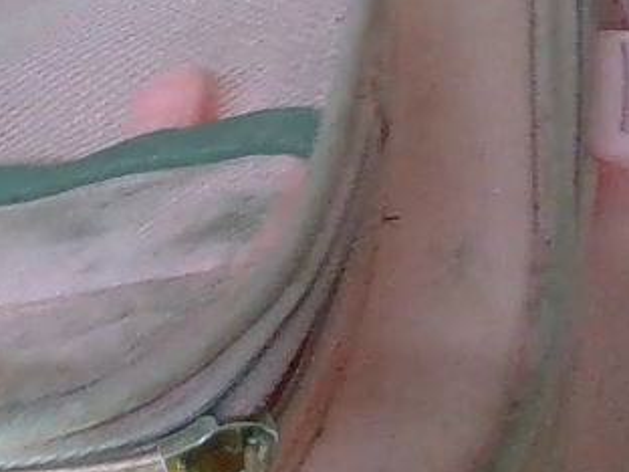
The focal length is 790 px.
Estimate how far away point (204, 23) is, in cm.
13.3
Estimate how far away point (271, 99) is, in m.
0.120
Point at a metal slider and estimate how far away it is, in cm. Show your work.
Location: (224, 458)
Endpoints: (164, 459), (273, 459)
Size in the image = 273 − 164 = 109 px
Real size ≈ 1.3 cm
Distance from the camera = focal length × real size / size in the image = 790 × 1.3 / 109 = 9.4 cm
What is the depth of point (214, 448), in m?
0.096
